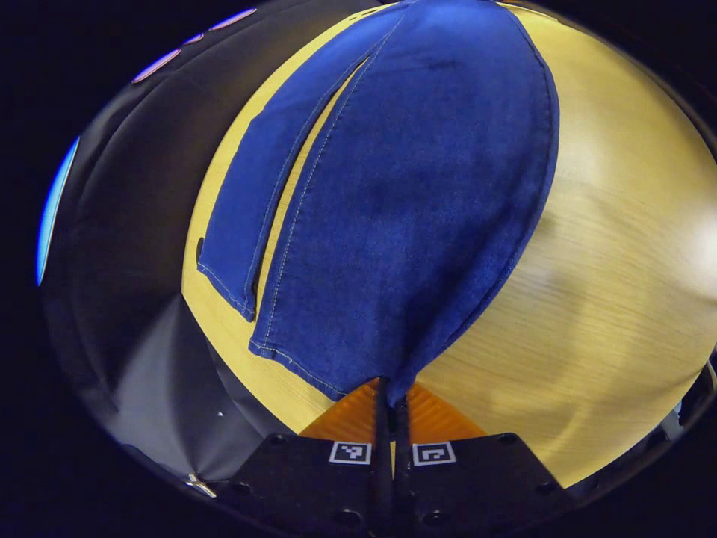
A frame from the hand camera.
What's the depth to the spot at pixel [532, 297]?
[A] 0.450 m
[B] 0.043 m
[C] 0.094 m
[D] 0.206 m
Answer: [C] 0.094 m
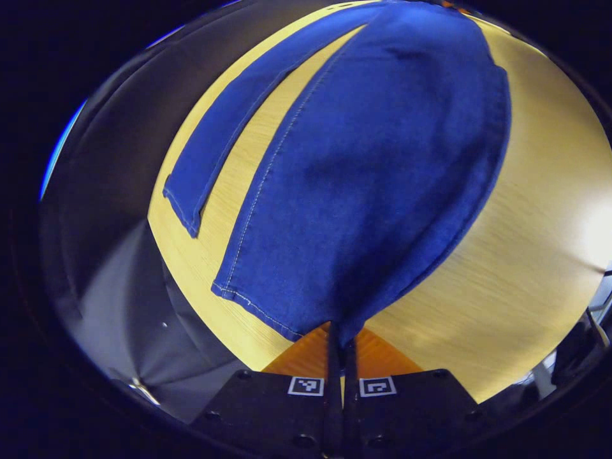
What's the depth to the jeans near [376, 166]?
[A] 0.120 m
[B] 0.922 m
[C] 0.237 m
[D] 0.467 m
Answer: [A] 0.120 m
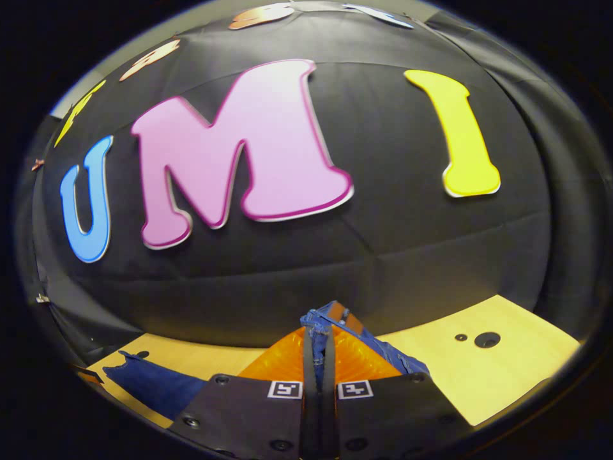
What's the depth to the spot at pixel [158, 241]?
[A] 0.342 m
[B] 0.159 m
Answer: [A] 0.342 m
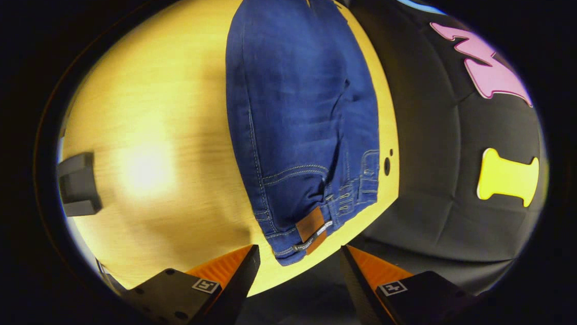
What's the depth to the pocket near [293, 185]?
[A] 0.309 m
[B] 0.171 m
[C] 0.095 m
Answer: [B] 0.171 m
